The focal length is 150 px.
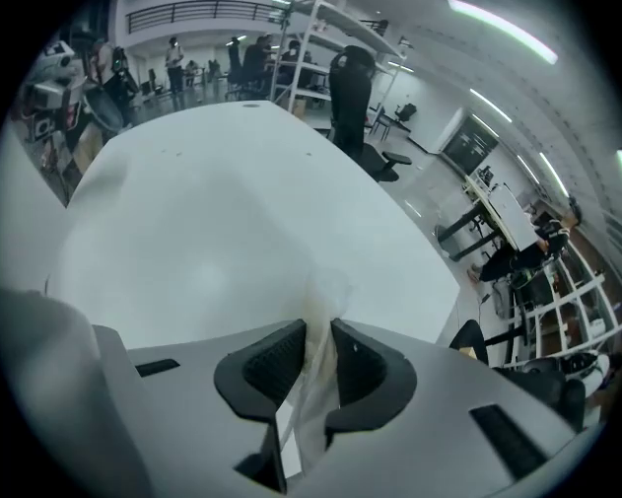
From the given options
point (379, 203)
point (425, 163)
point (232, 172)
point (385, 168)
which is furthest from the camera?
point (425, 163)

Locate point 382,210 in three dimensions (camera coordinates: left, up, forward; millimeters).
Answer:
(-111, 60, 213)

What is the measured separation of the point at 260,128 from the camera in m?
0.272

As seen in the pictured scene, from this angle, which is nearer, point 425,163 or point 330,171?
point 330,171

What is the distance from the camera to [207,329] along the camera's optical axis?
0.096m

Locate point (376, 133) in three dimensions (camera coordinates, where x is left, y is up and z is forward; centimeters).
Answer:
(-170.8, 308.8, 317.9)

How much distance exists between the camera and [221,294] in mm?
112

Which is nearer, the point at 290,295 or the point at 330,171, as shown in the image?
the point at 290,295

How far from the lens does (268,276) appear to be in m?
0.129

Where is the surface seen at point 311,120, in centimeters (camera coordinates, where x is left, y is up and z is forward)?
(0.4, 211.5, 201.2)

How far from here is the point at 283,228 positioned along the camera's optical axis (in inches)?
6.17

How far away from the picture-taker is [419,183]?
7.258 feet

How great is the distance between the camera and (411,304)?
14.5 cm

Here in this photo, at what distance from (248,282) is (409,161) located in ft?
3.740

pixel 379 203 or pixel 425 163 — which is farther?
pixel 425 163

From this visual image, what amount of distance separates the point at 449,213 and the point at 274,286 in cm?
312.9

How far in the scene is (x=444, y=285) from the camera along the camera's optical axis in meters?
0.170

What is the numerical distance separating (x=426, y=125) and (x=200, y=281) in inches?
266.73

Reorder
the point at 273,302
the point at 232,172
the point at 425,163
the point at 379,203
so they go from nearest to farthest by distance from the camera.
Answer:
the point at 273,302
the point at 232,172
the point at 379,203
the point at 425,163

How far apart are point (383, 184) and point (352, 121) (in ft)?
4.679

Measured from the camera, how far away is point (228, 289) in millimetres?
115

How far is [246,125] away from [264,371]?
1.378ft

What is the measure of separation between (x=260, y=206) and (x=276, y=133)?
22.5 centimetres
